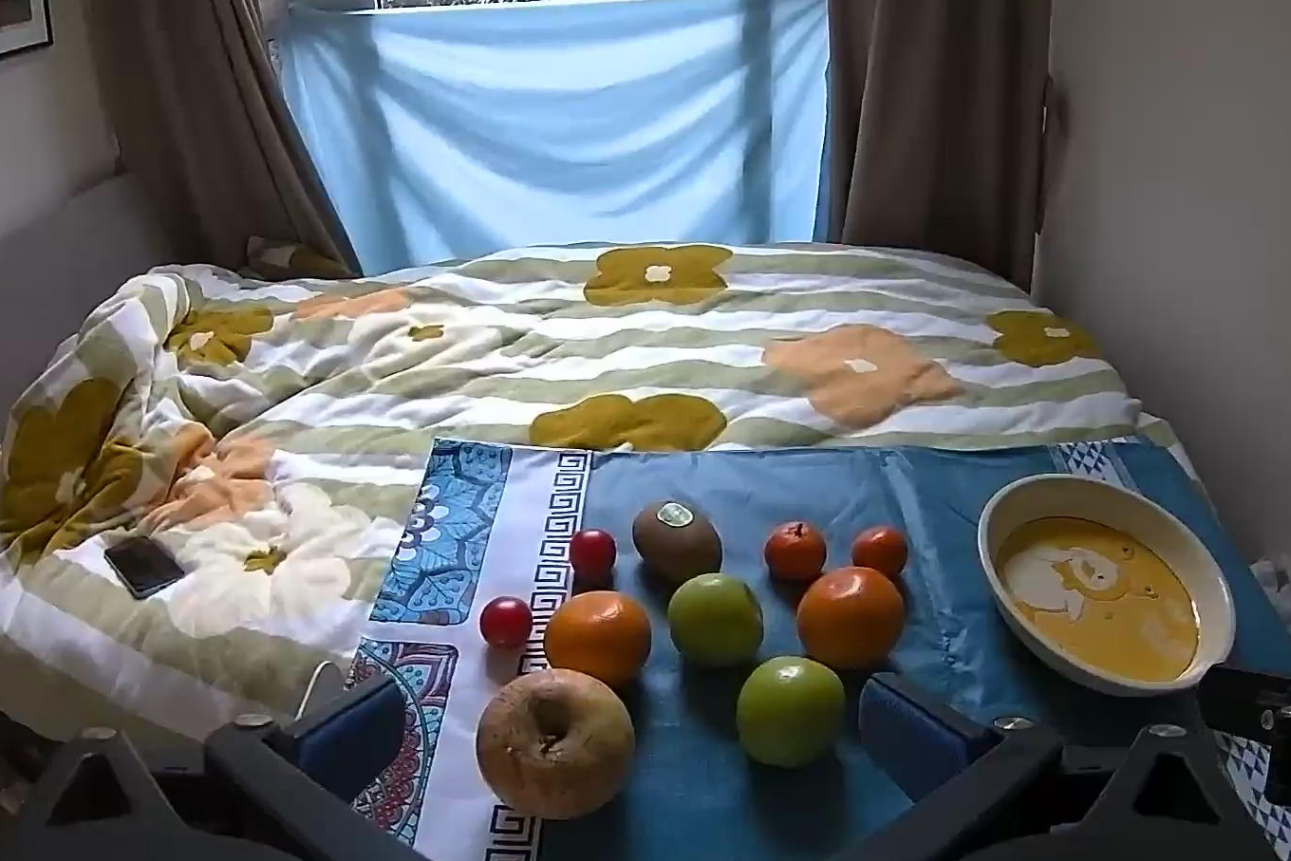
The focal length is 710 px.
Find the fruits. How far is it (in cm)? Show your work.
Location: (673, 623)
Edges: (667, 620), (762, 620)
Apparent span = 762 - 667 = 95 px
Actual span: about 5.2 cm
Distance from the camera = focal length * actual span / apparent span = 710 * 5.2 / 95 = 38.9 cm
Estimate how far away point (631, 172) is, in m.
1.574
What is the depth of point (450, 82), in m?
1.413
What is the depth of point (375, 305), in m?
1.222
